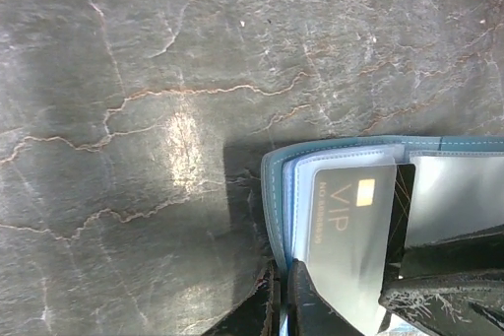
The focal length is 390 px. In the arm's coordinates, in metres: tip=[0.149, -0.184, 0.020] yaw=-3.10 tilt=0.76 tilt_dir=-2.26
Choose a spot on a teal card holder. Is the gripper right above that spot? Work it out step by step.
Teal card holder: at (463, 193)
Spot straight below the gripper: (267, 260)
Offset right in the image ≈ 0.096 m
Offset up in the image ≈ 0.020 m
Image right, in the arm's axes = (cos(yaw), sin(yaw)) = (cos(-3.10), sin(-3.10)) = (-0.999, -0.042)
Image up, in the arm's axes = (-sin(yaw), cos(yaw)) = (0.042, -0.999)
Move = offset right * image right + offset up * image up = 0.096 * (-0.999, -0.042) + 0.020 * (0.042, -0.999) = (-0.095, -0.024) m
Target = tip + move = (0.149, -0.184) + (-0.095, -0.024) = (0.054, -0.208) m
Length of the move = sqrt((-0.095)^2 + (-0.024)^2) = 0.098 m
Lined up (within 0.02 m)? 0.098 >= 0.02, so no
